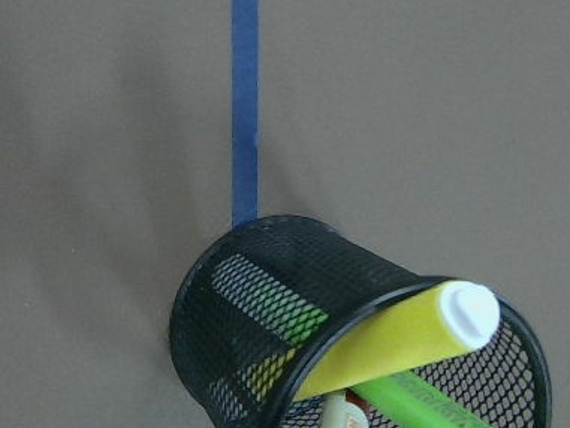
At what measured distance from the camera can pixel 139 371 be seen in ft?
0.824

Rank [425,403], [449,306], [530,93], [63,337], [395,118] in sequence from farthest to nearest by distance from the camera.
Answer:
[530,93] → [395,118] → [63,337] → [425,403] → [449,306]

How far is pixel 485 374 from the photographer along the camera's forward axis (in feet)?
0.764

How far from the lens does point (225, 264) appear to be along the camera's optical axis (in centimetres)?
24.3

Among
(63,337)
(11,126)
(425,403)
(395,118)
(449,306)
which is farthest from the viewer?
(395,118)

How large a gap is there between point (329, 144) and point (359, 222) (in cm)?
3.4

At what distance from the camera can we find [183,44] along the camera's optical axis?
0.764 ft

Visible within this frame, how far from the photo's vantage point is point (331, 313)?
0.609 ft

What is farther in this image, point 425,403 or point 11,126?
point 11,126

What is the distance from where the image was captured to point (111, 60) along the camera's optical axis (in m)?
0.225

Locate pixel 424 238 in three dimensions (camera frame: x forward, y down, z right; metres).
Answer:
(0.289, 0.010, 0.058)

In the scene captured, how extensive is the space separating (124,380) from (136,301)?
29 millimetres

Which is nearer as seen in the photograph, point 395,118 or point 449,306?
point 449,306

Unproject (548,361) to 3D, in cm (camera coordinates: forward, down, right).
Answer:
(33.2, 7.0, 12.5)

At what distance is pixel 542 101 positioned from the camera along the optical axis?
0.299 meters

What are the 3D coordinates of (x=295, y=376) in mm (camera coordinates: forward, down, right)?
(174, 40, 3)

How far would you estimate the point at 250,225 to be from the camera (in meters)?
0.255

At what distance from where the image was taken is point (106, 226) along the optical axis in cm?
23.6

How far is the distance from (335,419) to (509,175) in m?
0.159

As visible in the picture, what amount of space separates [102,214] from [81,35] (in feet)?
0.195

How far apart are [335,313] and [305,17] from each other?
0.118 meters

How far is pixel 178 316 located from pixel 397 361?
9.8 centimetres

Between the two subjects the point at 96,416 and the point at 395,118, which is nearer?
the point at 96,416
